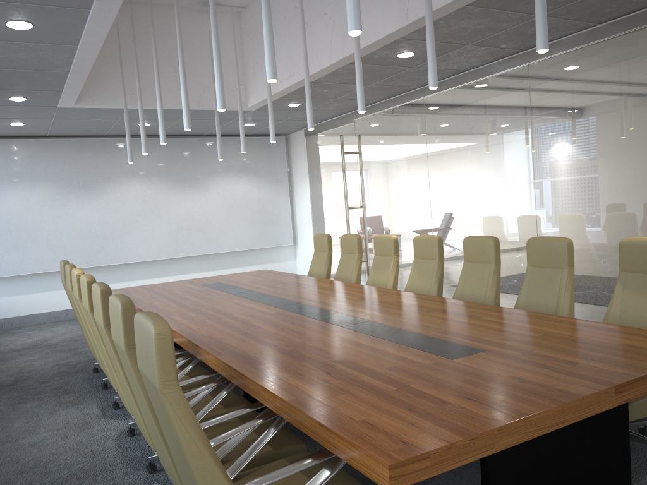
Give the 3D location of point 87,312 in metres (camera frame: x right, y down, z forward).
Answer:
(-1.86, 0.55, 4.41)

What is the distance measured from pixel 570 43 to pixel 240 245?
7892mm

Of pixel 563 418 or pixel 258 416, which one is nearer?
pixel 563 418

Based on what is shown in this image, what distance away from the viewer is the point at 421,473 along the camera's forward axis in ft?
6.62

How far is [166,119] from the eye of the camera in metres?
9.68

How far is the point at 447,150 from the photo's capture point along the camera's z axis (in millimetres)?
8240

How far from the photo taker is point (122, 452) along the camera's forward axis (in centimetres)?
441

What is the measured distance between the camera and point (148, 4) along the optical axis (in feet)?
27.3

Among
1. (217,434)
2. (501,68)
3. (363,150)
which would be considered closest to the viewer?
(217,434)

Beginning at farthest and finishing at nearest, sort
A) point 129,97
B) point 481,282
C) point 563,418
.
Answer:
1. point 129,97
2. point 481,282
3. point 563,418

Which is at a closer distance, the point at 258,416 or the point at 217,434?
the point at 258,416

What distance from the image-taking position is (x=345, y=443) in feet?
7.21

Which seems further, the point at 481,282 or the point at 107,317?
the point at 481,282

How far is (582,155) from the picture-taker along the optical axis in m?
6.31

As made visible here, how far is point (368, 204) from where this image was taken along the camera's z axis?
10.2 meters

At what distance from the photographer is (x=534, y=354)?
10.2ft

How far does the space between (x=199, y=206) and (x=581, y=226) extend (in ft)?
25.5

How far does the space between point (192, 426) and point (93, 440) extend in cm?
298

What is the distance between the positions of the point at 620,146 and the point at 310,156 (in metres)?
7.00

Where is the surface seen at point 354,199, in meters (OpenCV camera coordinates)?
(0.59, -0.82, 10.60)

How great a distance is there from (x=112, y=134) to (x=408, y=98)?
5.78 m

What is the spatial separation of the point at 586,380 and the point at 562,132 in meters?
4.60

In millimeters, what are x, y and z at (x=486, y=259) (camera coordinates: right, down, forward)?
(1554, 165, 5331)
